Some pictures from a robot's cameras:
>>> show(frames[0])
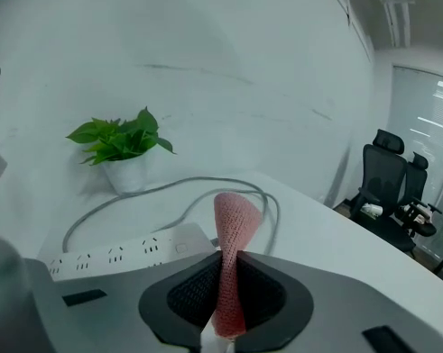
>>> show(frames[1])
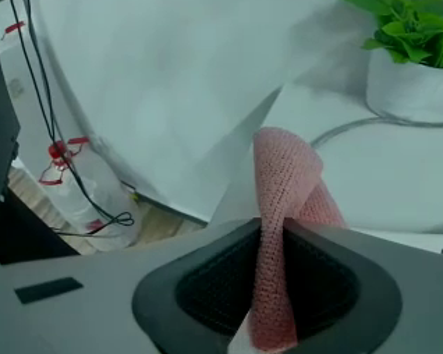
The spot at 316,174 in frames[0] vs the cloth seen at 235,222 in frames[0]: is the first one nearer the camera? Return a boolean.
false
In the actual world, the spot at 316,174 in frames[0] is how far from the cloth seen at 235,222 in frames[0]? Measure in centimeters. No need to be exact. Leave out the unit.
100
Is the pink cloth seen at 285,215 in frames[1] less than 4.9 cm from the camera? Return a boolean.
false
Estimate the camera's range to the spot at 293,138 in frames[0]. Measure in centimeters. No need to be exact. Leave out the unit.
59
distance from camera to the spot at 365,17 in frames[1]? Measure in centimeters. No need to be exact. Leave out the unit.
18
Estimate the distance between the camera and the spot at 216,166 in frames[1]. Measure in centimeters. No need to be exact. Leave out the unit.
58
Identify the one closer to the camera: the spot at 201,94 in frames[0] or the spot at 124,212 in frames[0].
spot at 124,212 in frames[0]
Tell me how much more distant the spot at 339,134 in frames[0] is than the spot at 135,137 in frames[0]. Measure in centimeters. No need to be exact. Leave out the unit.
55
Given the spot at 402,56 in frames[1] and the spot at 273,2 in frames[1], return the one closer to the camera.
spot at 402,56 in frames[1]
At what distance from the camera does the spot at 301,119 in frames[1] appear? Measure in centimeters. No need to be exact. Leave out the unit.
24
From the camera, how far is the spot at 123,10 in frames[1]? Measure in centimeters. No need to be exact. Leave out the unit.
35
